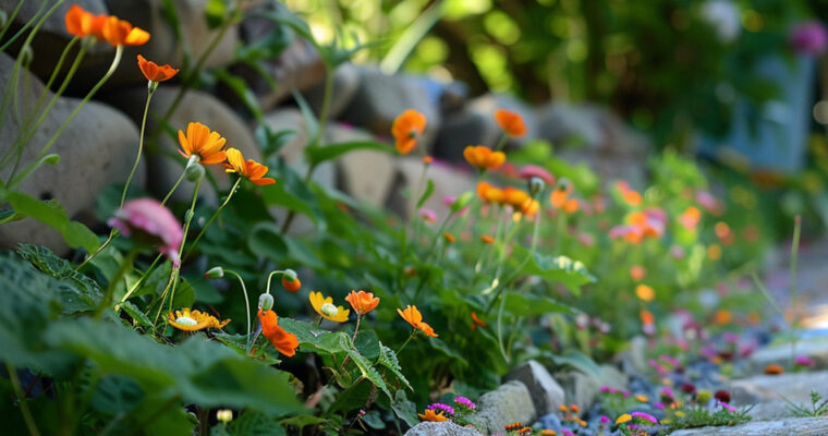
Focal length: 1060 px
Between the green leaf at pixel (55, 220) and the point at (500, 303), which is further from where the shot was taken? the point at (500, 303)
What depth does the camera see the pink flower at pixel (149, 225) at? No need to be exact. 78 cm
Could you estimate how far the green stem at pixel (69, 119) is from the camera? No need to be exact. 92 cm
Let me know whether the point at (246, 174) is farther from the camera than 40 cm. yes
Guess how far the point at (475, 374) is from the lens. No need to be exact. 119 cm
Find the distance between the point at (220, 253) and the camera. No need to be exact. 124 cm
